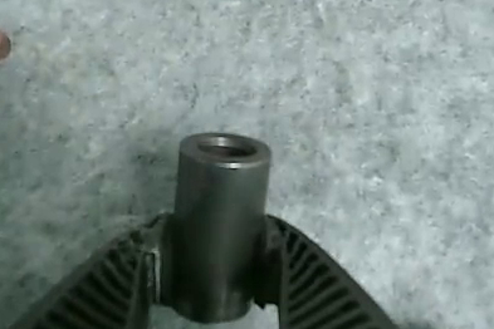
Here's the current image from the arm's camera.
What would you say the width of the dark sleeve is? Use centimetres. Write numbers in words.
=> two centimetres
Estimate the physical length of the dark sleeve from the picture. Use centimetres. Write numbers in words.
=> four centimetres
